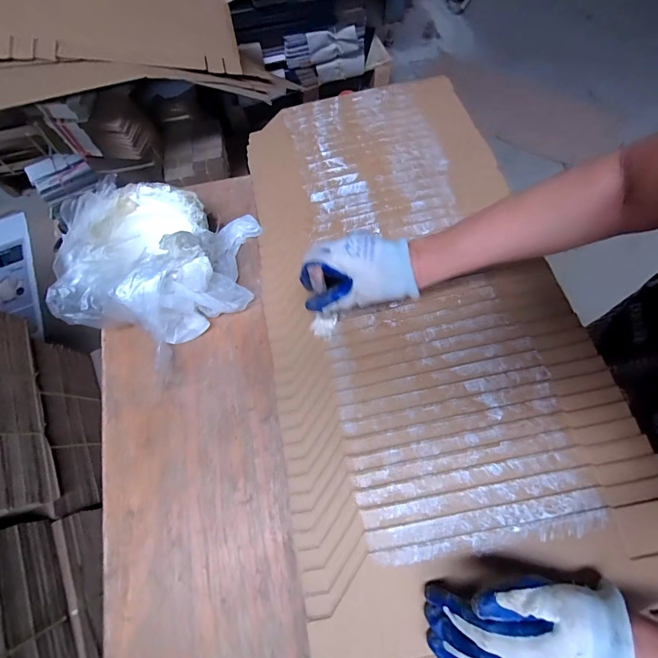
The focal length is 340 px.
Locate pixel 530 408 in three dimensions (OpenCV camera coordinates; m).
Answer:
(0.243, 0.096, 0.406)

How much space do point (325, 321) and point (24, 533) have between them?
0.84 metres

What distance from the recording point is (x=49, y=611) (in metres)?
0.70

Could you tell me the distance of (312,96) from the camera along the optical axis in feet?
4.99

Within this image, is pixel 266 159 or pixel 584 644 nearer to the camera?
pixel 584 644

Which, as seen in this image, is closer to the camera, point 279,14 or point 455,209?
point 455,209

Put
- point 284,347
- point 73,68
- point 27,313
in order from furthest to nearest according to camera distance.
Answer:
point 27,313 → point 73,68 → point 284,347

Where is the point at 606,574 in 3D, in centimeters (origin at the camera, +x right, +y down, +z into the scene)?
(28.2, 24.9, 34.3)

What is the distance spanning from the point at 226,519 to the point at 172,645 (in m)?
0.14

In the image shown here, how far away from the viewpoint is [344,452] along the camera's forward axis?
403 millimetres

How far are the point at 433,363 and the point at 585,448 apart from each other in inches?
7.47

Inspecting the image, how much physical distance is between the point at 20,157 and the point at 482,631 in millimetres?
1927

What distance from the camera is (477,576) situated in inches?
13.70

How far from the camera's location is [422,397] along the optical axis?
418mm

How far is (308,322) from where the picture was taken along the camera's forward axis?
474 millimetres

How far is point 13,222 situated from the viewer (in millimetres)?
1428

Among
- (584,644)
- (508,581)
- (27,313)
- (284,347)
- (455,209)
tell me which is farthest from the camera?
(27,313)

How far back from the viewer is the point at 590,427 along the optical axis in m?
0.39

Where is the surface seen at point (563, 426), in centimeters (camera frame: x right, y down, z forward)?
(27.5, 11.4, 39.6)

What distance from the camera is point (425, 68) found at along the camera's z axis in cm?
178.5

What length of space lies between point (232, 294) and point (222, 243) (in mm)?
94

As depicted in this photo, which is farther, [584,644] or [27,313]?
[27,313]

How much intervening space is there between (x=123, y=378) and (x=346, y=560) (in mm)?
403
